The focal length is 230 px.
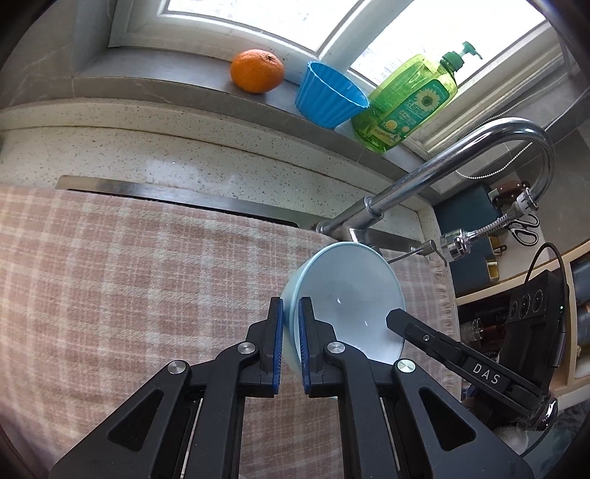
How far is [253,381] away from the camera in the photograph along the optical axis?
6.3cm

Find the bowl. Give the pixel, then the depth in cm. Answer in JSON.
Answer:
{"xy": [346, 306], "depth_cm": 17.5}

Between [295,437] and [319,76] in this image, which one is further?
[319,76]

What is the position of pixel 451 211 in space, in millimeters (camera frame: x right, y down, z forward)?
(436, -91, 500)

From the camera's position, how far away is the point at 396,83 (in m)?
0.28

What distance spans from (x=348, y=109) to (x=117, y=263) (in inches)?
13.24

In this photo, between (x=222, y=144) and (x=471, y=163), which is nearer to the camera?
(x=222, y=144)

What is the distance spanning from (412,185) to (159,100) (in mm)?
341

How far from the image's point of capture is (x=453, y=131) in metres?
0.43

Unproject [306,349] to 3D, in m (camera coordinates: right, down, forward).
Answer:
(0.006, 0.040, 0.080)

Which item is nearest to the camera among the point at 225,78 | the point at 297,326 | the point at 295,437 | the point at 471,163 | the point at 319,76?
the point at 297,326

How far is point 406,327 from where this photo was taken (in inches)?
6.11

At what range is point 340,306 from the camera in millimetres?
173

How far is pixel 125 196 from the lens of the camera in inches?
8.52

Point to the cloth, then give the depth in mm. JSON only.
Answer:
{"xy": [129, 276], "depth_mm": 169}

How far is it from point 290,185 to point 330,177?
0.10 metres

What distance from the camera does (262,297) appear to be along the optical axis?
9.03 inches

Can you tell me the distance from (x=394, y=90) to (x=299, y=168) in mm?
220

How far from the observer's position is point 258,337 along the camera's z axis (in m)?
0.09
